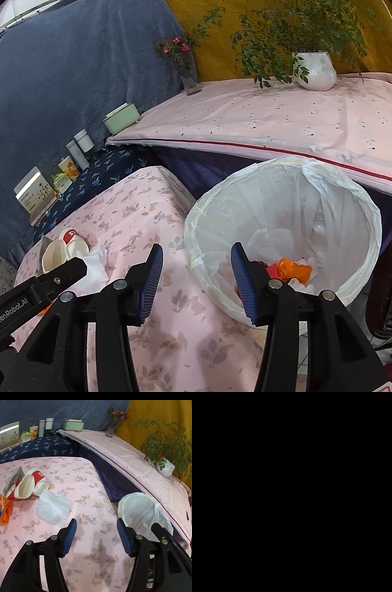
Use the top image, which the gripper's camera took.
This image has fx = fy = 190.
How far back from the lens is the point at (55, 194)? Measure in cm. Depth: 77.3 cm.
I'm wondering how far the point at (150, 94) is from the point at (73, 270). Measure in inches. Approximately 47.3 in.
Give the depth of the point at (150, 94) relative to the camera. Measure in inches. The camera is 41.7 in from the point at (150, 94).
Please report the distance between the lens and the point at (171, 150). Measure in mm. Approximately 815 mm.
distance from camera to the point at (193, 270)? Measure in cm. Somewhere near 19.9 cm.
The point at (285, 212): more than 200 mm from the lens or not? Yes.
